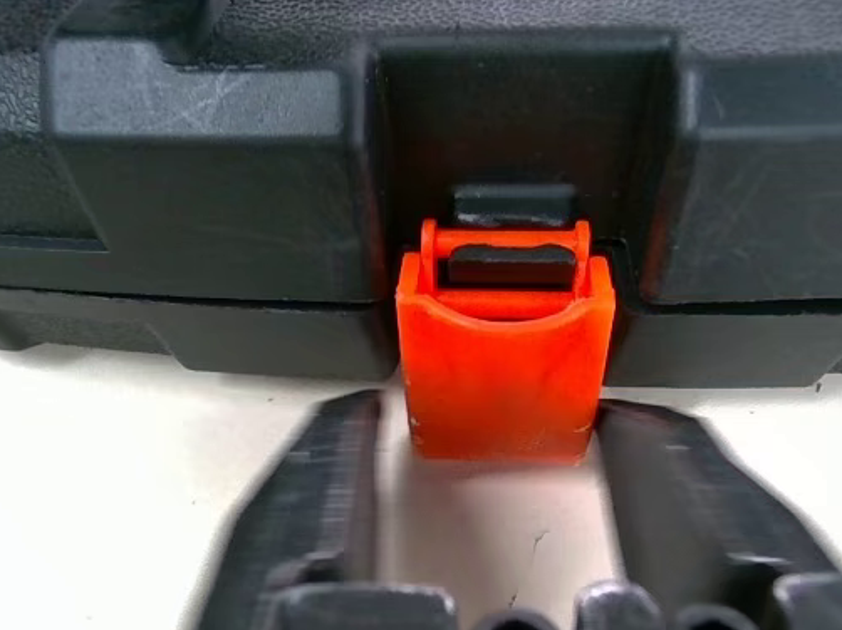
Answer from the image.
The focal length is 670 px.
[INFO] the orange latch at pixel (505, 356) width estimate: 2.6 cm.
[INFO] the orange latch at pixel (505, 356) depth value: 8.5 cm.
